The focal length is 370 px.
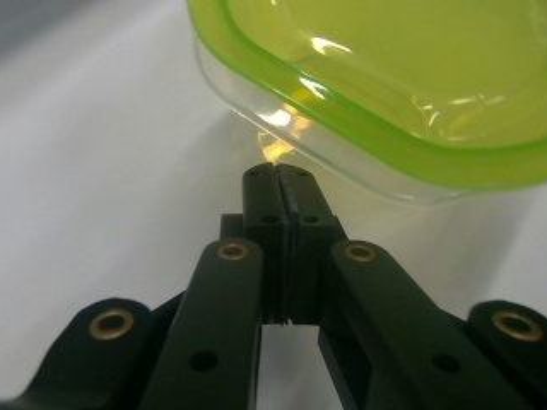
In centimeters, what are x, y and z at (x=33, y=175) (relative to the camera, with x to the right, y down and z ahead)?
(-8.1, -1.0, 11.9)

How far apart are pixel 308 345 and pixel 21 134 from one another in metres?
0.12

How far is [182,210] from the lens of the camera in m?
0.12

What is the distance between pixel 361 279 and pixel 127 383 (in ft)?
0.14

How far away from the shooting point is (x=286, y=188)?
0.10 metres

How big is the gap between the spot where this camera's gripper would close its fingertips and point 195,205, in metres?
0.03

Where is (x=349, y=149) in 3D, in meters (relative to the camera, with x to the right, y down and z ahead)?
(0.026, -0.019, 0.128)

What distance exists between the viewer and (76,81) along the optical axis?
0.14 m

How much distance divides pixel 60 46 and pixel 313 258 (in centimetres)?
13.2

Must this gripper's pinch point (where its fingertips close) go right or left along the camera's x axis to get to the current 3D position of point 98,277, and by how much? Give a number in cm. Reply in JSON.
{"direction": "left", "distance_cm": 5.6}

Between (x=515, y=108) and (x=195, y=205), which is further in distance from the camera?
(x=515, y=108)

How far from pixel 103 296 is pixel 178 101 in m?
0.07

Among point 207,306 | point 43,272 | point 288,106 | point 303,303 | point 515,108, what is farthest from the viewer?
point 515,108

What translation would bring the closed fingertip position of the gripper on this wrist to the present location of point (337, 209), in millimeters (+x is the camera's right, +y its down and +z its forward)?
(18, -1, 7)

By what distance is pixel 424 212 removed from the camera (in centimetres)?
13.5

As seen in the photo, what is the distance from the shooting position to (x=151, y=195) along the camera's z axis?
0.403 feet

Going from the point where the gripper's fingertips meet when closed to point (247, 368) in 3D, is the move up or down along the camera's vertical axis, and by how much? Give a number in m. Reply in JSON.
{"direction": "down", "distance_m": 0.020}

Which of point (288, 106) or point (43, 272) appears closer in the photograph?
point (43, 272)

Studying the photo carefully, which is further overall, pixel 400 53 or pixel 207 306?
pixel 400 53

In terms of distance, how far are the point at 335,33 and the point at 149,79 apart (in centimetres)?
8.0

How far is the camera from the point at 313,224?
0.09 m

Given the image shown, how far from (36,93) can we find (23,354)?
91mm

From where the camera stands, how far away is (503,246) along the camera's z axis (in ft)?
0.44

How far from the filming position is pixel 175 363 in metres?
0.05

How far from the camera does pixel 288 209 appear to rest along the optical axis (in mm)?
94

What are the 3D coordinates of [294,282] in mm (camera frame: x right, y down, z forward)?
(5, 18, 86)

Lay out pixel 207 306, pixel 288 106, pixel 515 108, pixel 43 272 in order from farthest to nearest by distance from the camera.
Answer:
pixel 515 108 > pixel 288 106 > pixel 43 272 > pixel 207 306
